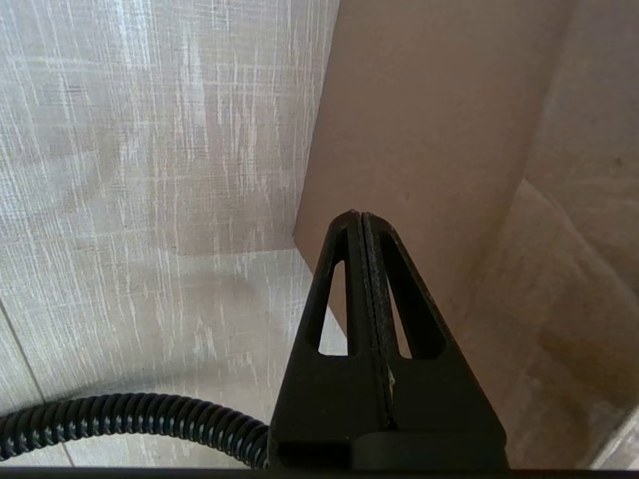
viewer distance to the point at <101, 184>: 183 mm.
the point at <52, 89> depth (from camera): 155 mm.
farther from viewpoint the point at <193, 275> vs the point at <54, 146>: The point at <193, 275>.
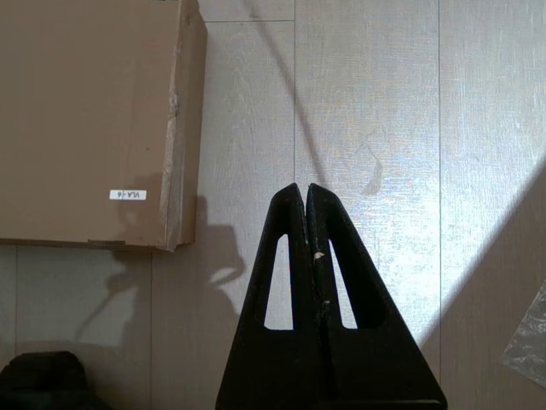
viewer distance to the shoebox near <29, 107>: 468 mm.
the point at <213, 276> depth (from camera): 586 mm.
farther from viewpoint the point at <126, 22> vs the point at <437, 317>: The point at <437, 317>.
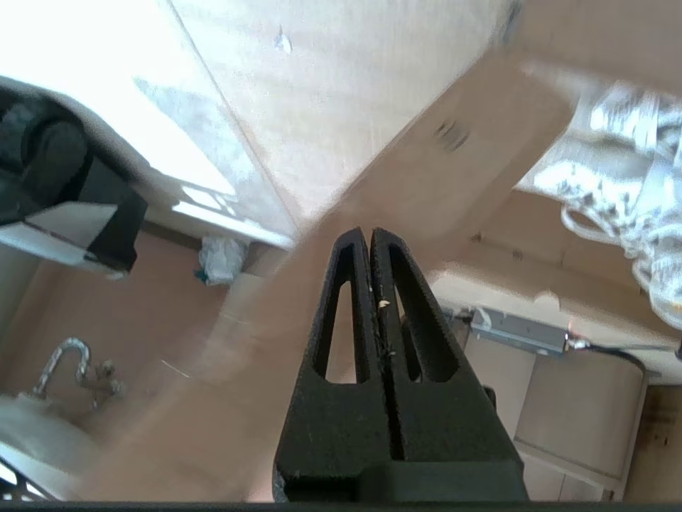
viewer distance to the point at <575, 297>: 461 mm.
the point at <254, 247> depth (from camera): 1386 mm.
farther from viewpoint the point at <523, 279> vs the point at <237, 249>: The point at <237, 249>.
